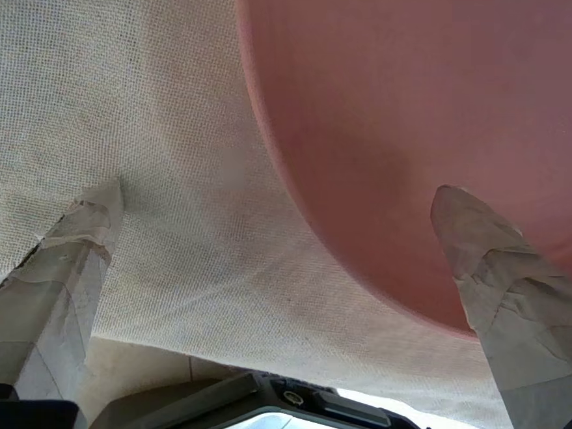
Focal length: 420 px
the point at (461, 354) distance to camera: 15.3 cm.
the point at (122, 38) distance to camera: 10.3 cm.
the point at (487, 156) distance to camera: 14.3 cm.
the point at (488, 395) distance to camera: 16.6 cm.
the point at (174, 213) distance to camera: 11.8 cm.
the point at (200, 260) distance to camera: 12.1 cm.
